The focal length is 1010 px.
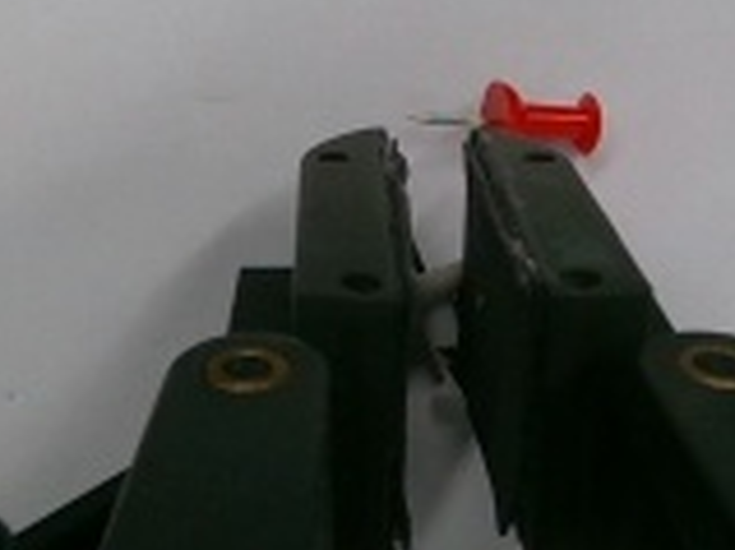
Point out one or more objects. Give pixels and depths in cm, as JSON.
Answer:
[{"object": "small red plastic push pin", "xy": [547, 113], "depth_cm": 12.0}]

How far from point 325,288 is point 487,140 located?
0.099 feet

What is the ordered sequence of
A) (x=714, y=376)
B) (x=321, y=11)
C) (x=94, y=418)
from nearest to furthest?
(x=714, y=376) → (x=94, y=418) → (x=321, y=11)

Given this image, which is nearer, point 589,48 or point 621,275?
point 621,275

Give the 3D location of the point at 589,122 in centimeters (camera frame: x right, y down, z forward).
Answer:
(2.6, -1.8, 12.0)

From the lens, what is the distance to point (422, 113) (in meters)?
0.122

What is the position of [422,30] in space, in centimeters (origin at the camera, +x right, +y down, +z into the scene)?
(0.7, -3.1, 12.7)

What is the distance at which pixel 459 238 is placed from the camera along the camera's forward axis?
0.107 m

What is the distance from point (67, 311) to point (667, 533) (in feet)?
0.215

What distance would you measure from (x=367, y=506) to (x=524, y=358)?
0.017 m

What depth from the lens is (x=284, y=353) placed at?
0.234 ft

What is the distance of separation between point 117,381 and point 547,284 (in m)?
0.050

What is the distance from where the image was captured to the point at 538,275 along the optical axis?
0.076 meters

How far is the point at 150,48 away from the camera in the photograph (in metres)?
0.121

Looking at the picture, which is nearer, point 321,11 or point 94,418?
point 94,418

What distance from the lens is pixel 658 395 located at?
0.223 feet

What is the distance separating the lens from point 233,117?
0.118 meters

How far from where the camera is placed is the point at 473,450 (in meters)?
0.103
